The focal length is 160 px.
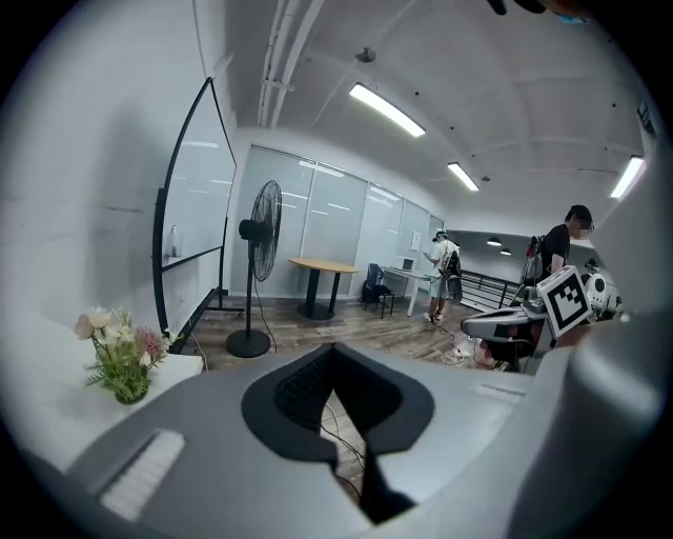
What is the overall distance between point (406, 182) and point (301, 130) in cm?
264.9

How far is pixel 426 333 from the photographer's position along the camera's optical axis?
212.0 cm

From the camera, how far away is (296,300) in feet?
8.820

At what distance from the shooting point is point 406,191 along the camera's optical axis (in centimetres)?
344.7

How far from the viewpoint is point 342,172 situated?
2.693 meters

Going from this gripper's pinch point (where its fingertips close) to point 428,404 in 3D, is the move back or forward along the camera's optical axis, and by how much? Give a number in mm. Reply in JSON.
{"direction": "back", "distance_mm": 60}

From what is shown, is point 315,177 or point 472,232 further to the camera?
point 472,232

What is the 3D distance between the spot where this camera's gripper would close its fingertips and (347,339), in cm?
181.9

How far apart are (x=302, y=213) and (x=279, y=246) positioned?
0.682 m

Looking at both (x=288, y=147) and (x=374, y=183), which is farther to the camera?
(x=374, y=183)

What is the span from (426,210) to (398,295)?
2.491m

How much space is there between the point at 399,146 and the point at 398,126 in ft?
2.044

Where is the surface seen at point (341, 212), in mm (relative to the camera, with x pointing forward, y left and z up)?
(2850, -171, 1046)

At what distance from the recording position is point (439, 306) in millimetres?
2737

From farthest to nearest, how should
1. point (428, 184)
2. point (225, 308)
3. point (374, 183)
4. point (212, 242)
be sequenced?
point (428, 184) > point (374, 183) > point (225, 308) > point (212, 242)

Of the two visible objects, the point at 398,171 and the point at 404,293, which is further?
the point at 404,293

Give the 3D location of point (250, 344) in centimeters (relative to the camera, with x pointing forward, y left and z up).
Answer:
(128.3, 74.3, -70.0)

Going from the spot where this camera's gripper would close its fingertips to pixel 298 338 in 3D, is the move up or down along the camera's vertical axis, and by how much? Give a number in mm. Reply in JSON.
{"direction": "down", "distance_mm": 701}

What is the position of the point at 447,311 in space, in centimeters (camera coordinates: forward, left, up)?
(331.4, -281.5, -104.3)

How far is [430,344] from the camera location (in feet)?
5.902

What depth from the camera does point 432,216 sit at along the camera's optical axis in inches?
162.29

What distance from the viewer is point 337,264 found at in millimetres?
2387

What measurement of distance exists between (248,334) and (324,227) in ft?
6.806

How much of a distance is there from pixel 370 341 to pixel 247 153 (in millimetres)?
3183

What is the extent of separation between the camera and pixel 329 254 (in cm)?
292.0

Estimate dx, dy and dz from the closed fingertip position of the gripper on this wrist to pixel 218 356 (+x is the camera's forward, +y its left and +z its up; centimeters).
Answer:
(95.1, 95.7, -68.2)

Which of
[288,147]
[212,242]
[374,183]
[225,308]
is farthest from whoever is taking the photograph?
[374,183]
